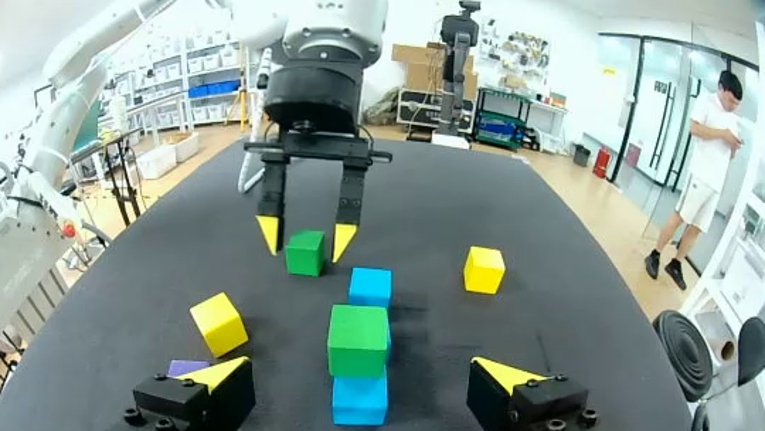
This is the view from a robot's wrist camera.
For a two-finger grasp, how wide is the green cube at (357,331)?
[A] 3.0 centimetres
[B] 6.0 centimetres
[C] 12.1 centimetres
[A] 3.0 centimetres
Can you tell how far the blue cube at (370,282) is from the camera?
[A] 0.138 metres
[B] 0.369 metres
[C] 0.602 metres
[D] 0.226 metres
[D] 0.226 metres
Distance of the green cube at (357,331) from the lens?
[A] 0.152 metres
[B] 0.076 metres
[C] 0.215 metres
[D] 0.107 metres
[A] 0.152 metres
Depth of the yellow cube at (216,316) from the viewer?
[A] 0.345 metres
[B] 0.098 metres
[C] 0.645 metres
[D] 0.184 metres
[D] 0.184 metres
